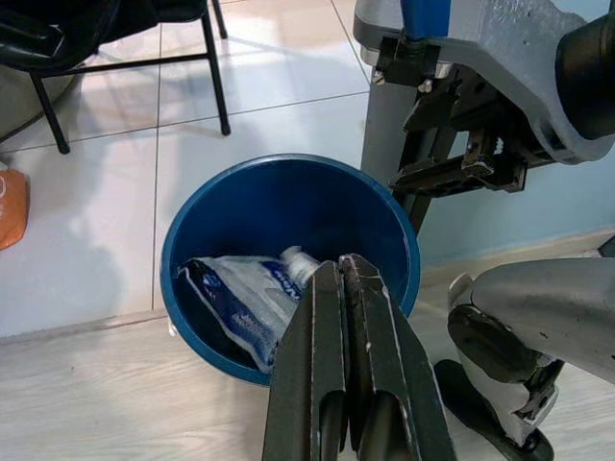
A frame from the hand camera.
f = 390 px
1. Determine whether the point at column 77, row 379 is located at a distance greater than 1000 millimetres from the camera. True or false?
false
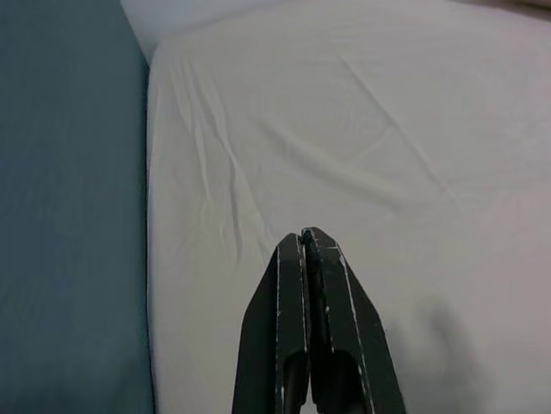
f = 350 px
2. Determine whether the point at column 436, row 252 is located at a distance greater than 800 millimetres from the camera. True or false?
false
